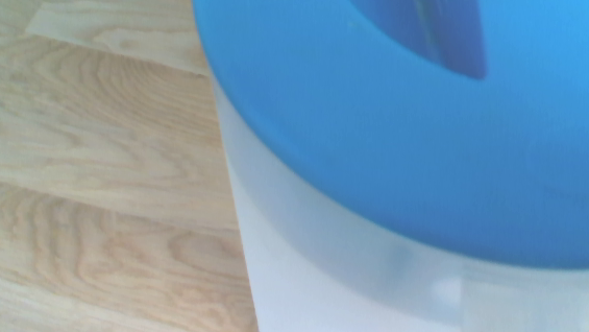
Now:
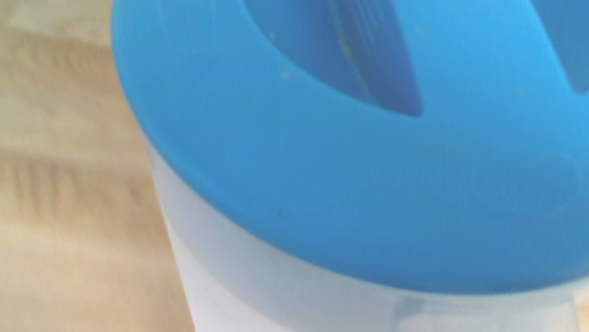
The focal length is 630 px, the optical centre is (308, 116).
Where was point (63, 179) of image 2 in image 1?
[87, 224]
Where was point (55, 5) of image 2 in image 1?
[82, 9]
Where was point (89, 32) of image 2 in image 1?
[121, 43]
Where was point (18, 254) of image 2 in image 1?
[30, 320]
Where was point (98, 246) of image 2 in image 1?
[129, 314]
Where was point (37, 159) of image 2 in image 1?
[56, 198]
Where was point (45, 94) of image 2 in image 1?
[68, 117]
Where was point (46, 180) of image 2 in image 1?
[67, 225]
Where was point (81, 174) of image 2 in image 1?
[110, 219]
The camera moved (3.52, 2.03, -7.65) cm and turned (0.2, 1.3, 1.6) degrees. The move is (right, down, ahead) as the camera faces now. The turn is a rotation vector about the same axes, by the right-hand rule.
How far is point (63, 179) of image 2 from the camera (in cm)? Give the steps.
Match in image 1: (87, 224)
Lens distortion: small
Without the rotation = (87, 224) rotated by (-0.2, -1.3, -1.6) degrees = (74, 234)
Shift in y = 234 - 179 = 55 px
Pixels from centre = 234 - 116 = 118 px
Depth = (focal length * move down - pixels from centre * move ahead) / shift = (630 * 2.03 - 118 * (-7.65)) / 55 = (1278.9 - (-902.7)) / 55 = 2181.6 / 55 = 39.7 cm
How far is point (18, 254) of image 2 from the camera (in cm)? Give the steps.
Match in image 1: (30, 320)
Lens distortion: small
Without the rotation = (30, 320) rotated by (-0.2, -1.3, -1.6) degrees = (18, 333)
Shift in y = 333 - 254 = 79 px
Pixels from centre = 333 - 116 = 217 px
Depth = (focal length * move down - pixels from centre * move ahead) / shift = (630 * 2.03 - 217 * (-7.65)) / 79 = (1278.9 - (-1660.05)) / 79 = 2938.95 / 79 = 37.2 cm
